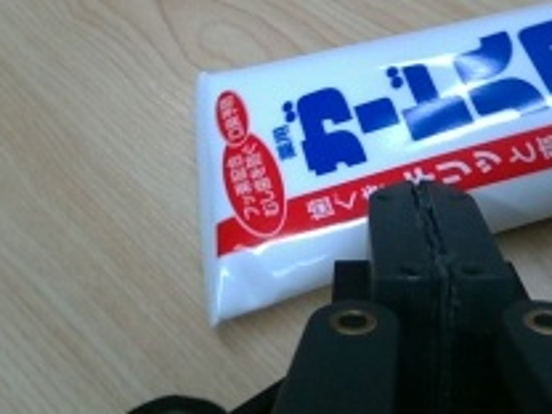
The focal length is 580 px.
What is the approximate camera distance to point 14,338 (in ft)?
0.457

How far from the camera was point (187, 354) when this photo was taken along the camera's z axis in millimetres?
127

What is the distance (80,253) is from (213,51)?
2.44 inches

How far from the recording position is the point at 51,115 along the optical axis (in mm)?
164

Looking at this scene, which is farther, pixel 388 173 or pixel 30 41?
pixel 30 41

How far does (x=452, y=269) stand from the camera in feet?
0.241

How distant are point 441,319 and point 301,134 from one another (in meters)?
0.055

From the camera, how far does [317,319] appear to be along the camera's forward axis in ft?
0.237

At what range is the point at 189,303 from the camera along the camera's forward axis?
5.19 inches

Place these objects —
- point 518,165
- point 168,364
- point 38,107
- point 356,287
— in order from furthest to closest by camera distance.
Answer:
point 38,107, point 168,364, point 518,165, point 356,287

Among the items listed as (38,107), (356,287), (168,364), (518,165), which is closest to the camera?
(356,287)

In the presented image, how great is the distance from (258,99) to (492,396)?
7.6 cm

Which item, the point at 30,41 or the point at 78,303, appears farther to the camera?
the point at 30,41

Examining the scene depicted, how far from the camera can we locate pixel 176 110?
155mm

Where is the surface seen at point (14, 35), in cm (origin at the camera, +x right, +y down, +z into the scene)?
(-7.5, -5.0, 18.0)

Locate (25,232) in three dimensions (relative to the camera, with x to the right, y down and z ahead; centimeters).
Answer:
(-5.9, 0.6, 15.0)

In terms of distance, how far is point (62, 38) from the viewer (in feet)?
0.575

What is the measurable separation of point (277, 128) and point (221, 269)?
3.1 centimetres

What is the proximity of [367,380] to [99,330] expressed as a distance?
8.9cm

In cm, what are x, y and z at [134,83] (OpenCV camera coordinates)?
(-3.7, -3.3, 16.2)

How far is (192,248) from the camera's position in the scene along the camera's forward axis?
13.7 centimetres

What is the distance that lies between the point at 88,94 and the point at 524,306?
0.131 metres

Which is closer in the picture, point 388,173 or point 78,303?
point 388,173
